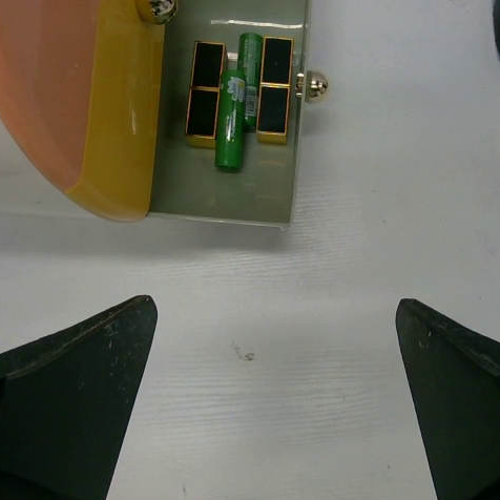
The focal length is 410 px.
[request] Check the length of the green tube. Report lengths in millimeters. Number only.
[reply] 70
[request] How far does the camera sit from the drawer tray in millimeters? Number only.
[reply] 317
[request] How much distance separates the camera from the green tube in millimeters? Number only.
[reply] 290
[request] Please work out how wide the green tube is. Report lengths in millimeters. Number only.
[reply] 18
